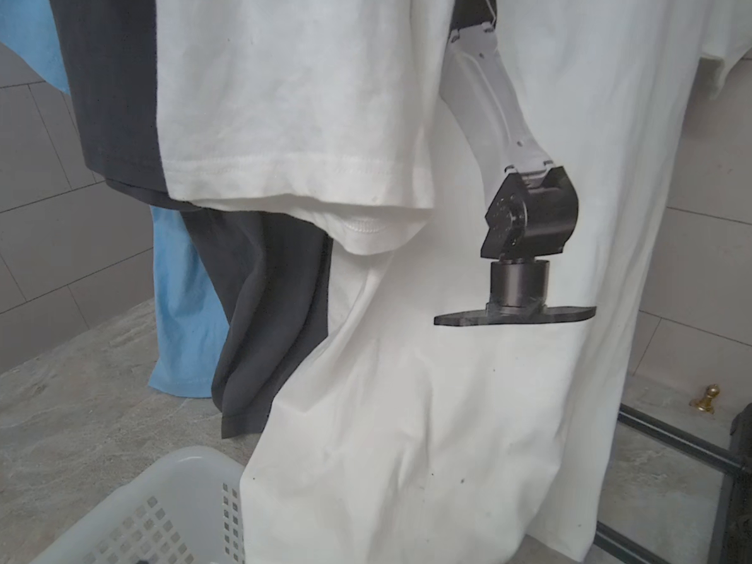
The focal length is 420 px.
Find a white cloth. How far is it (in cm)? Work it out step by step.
Position in the image: (300, 33)
Edges: (158, 98), (436, 98)
Size in the image = 436 − 158 = 278 px
Real size ≈ 15.2 cm
Depth = focal length × real size / size in the image = 420 × 15.2 / 278 = 23.0 cm
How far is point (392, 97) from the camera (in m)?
0.212
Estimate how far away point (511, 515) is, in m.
0.303
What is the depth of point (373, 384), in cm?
33.1
